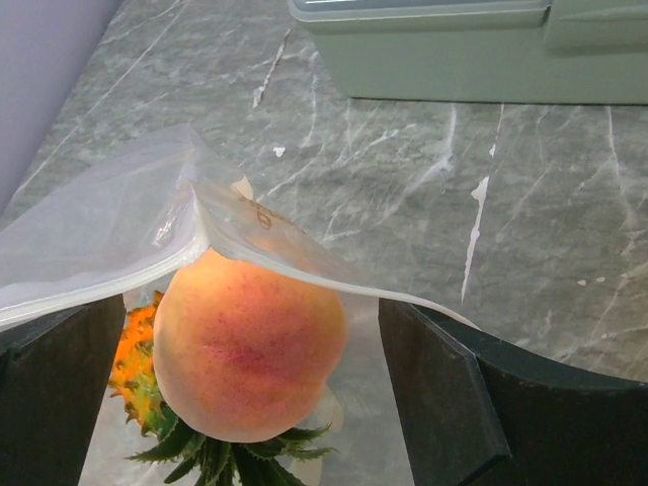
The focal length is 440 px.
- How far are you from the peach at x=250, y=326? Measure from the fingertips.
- About 0.010 m from the peach at x=250, y=326.
